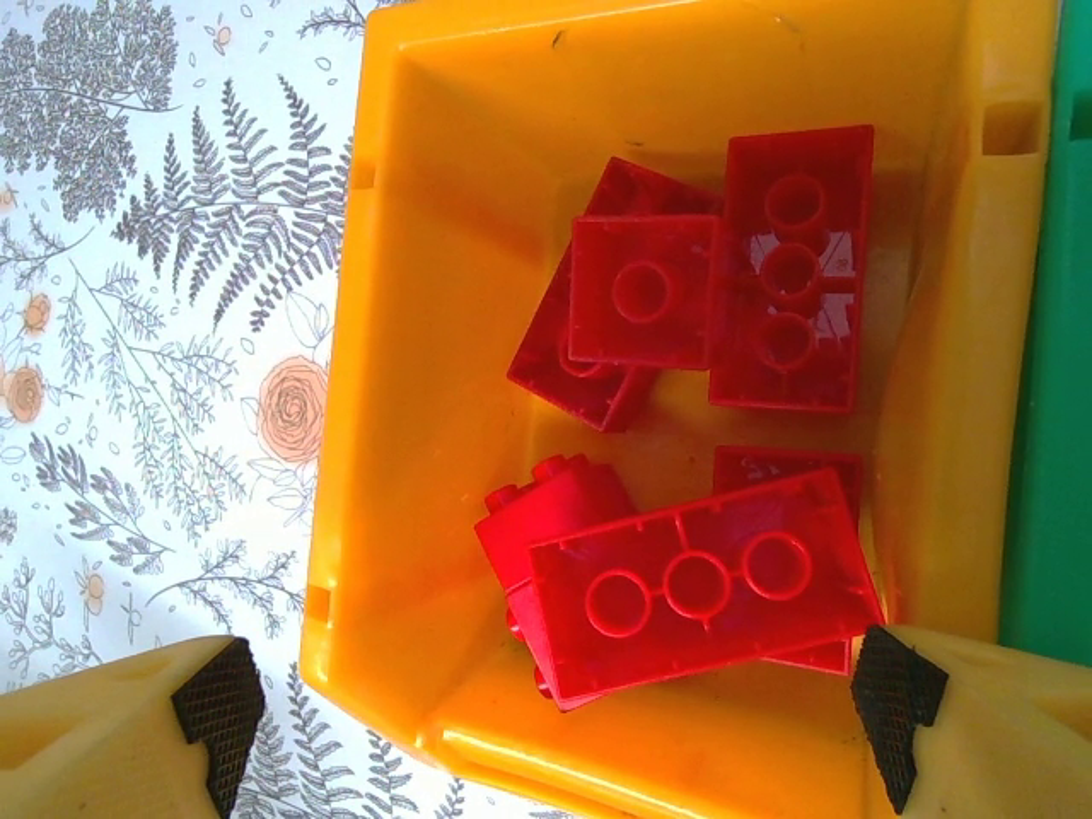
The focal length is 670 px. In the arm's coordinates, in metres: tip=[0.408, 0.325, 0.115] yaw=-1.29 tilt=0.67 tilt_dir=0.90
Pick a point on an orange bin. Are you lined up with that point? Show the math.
Orange bin: at (401, 256)
Where the gripper would land, going straight down: (647, 605)
Offset right in the picture ~ -0.045 m
Offset up in the picture ~ 0.072 m
Picture right, in the arm's axes = (cos(yaw), sin(yaw)) = (cos(-1.29), sin(-1.29)) = (0.277, -0.961)
Picture up, in the arm's axes = (-sin(yaw), cos(yaw)) = (0.961, 0.277)
Move = offset right * picture right + offset up * picture up = -0.045 * (0.277, -0.961) + 0.072 * (0.961, 0.277) = (0.057, 0.063) m
Goal = tip + move = (0.408, 0.325) + (0.057, 0.063) = (0.465, 0.388) m
Length of the move = sqrt(0.057**2 + 0.063**2) = 0.085 m
Lined up (within 0.02 m)? 0.085 >= 0.02, so no
